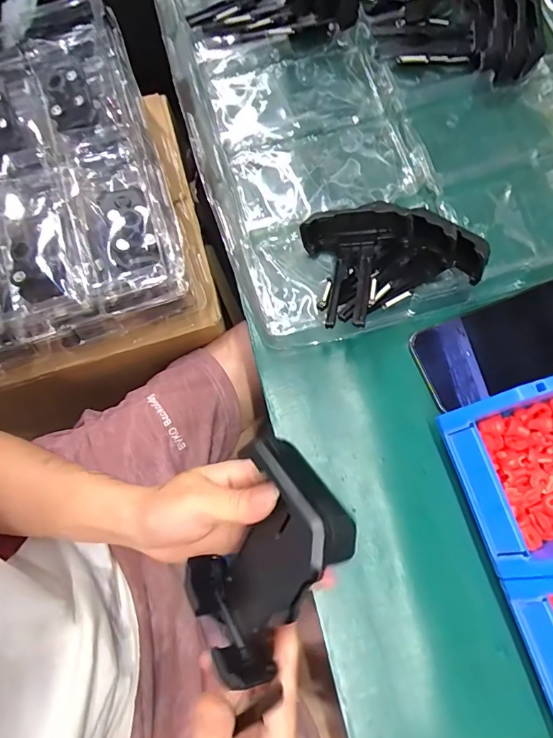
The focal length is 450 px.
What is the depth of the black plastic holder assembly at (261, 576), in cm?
27.8
